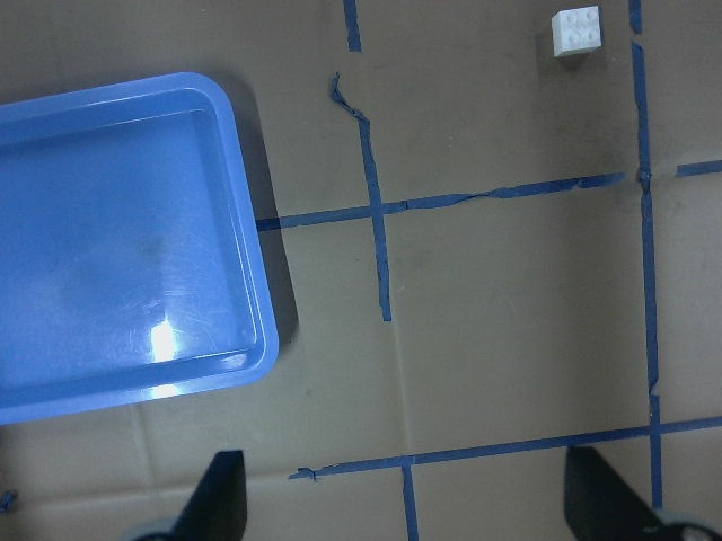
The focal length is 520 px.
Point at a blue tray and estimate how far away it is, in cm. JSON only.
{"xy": [133, 287], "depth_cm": 47.6}
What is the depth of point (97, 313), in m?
0.479
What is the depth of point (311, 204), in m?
0.464
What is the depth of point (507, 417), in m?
0.495
